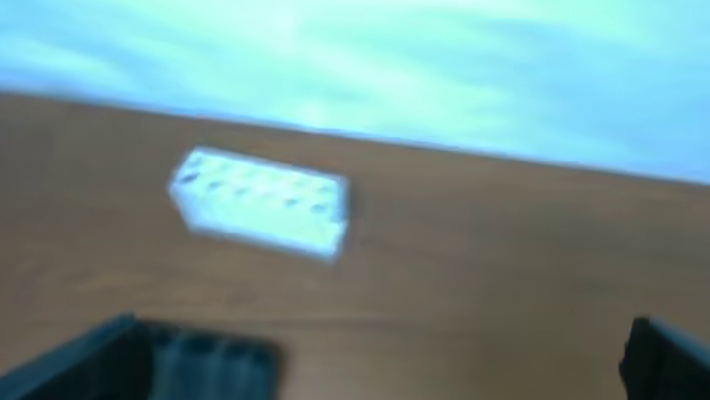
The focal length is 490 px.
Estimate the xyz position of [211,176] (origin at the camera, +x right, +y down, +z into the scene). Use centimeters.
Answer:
(-15.3, -2.5, 53.2)

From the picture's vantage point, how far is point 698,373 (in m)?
0.069

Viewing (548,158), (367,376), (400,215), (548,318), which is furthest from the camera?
(548,158)

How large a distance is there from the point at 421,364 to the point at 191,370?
0.758ft

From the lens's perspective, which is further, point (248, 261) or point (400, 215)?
point (400, 215)

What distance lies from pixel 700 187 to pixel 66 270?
812mm

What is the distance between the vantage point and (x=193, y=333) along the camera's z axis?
52.2 cm

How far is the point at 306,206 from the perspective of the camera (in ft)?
1.691

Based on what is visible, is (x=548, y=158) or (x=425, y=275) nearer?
(x=425, y=275)

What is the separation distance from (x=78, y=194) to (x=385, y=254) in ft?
1.285

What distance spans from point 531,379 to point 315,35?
17.55 inches

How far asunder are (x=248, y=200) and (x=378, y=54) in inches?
8.89

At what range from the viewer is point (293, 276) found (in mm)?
563

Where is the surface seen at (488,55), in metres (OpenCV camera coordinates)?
(0.151, -0.163, 0.541)

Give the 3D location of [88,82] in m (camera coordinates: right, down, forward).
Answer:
(-0.371, -0.164, 0.702)

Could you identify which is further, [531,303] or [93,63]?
[93,63]

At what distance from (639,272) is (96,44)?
2.409ft

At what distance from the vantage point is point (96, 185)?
640mm

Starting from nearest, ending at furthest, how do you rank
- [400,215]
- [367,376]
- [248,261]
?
[367,376] → [248,261] → [400,215]

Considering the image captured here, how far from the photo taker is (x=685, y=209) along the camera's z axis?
619mm

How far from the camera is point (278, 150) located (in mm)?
675

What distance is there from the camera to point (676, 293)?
1.800 ft

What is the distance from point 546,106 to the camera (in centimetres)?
58.2
